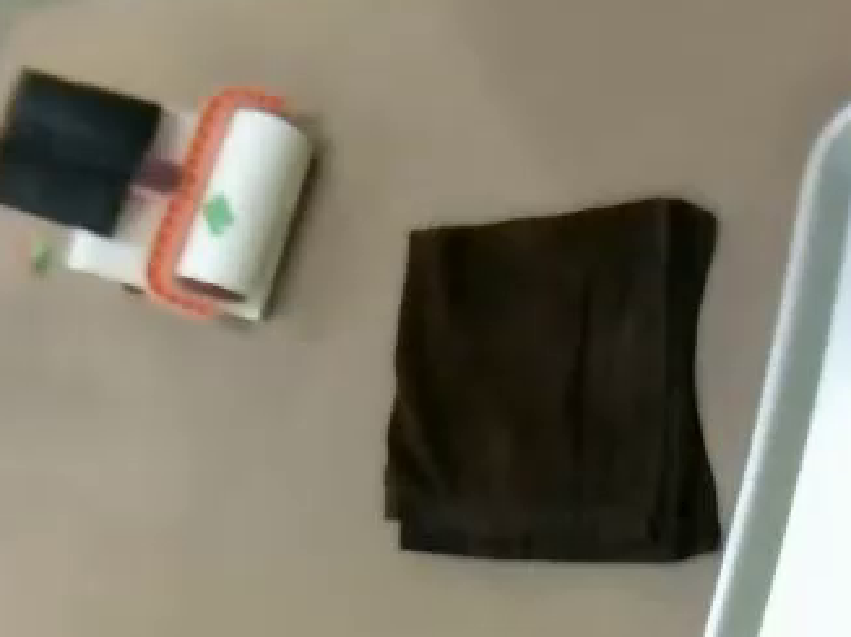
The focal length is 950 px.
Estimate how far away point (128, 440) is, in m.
0.584
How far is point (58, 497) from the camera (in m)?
0.615
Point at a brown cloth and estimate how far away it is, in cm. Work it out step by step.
Location: (545, 440)
Edges: (553, 217), (553, 557)
Apparent size = 557 - 217 = 340 px
Physical size ≈ 16.2 cm
Distance from the camera = focal length × physical size / apparent size = 950 × 16.2 / 340 = 45.3 cm
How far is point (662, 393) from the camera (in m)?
0.398
